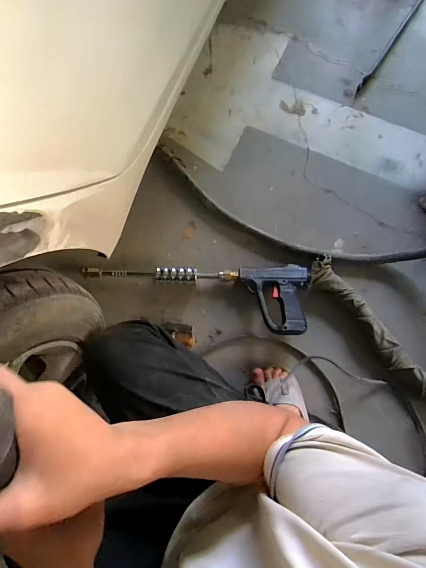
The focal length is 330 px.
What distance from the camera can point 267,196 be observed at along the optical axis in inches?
31.61

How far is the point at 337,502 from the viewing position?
24.3 cm

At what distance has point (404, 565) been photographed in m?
0.18

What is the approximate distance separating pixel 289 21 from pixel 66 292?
0.84 m

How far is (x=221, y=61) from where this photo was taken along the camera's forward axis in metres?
0.84

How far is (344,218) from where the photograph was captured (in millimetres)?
788

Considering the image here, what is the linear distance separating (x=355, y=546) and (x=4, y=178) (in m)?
0.38

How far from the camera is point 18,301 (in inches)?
15.80

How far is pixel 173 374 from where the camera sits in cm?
51.3

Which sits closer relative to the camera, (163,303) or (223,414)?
(223,414)

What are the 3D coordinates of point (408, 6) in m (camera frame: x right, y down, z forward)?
(0.438, -0.620, 0.734)

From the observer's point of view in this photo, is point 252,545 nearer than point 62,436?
No

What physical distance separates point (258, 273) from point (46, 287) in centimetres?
46.7

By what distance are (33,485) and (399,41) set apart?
1.03 m

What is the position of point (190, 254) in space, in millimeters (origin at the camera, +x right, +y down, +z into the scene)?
(-56, -75, 819)

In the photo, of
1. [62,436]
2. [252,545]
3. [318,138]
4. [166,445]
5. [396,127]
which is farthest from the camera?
[318,138]

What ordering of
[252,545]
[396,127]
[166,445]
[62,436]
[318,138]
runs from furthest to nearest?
1. [318,138]
2. [396,127]
3. [252,545]
4. [166,445]
5. [62,436]

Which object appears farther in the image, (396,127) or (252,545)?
(396,127)

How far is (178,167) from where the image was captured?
81.2cm

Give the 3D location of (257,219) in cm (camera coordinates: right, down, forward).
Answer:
(11.1, -16.0, 81.3)

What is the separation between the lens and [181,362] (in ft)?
1.77

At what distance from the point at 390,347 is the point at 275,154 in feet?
1.67

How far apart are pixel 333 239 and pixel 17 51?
706 millimetres
